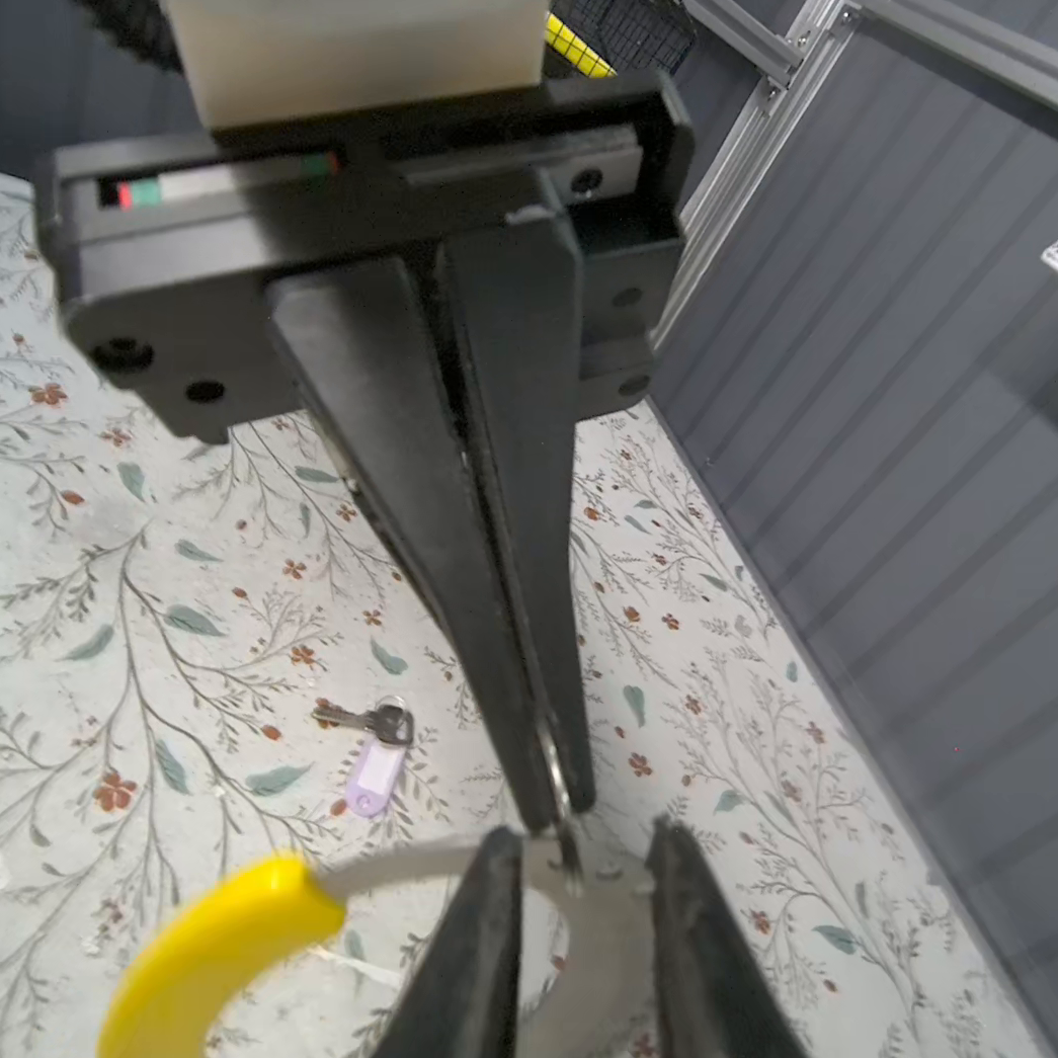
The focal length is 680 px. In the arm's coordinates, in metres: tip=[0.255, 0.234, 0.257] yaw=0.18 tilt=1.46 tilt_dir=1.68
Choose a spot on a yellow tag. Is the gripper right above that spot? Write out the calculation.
Yellow tag: at (212, 948)
Where the gripper would land: (544, 904)
Gap right in the image ≈ -0.039 m
Gap up in the image ≈ -0.002 m
Image right, in the arm's axes = (cos(yaw), sin(yaw)) = (cos(0.18), sin(0.18)) = (0.984, 0.179)
Image up, in the arm's axes = (-sin(yaw), cos(yaw)) = (-0.179, 0.984)
Move = gap right × image right + gap up × image up = -0.039 × (0.984, 0.179) + (-0.002) × (-0.179, 0.984) = (-0.038, -0.009) m
Goal = tip + move = (0.255, 0.234) + (-0.038, -0.009) = (0.217, 0.225) m
Length of the move = √((-0.038)² + (-0.009)²) = 0.039 m
Lined up (within 0.02 m)? 0.039 ≥ 0.02, so no
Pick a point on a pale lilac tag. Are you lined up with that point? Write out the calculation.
Pale lilac tag: at (375, 766)
Where the gripper would land: (544, 904)
Gap right in the image ≈ 0.017 m, after correcting for the viewing angle (in raw pixels, the point is left of the landing spot)
Gap up in the image ≈ 0.167 m
Image right, in the arm's axes = (cos(yaw), sin(yaw)) = (cos(0.18), sin(0.18)) = (0.984, 0.179)
Image up, in the arm's axes = (-sin(yaw), cos(yaw)) = (-0.179, 0.984)
Move = gap right × image right + gap up × image up = 0.017 × (0.984, 0.179) + 0.167 × (-0.179, 0.984) = (-0.013, 0.167) m
Goal = tip + move = (0.255, 0.234) + (-0.013, 0.167) = (0.242, 0.401) m
Length of the move = √((-0.013)² + 0.167²) = 0.168 m
Lined up (within 0.02 m)? 0.168 ≥ 0.02, so no
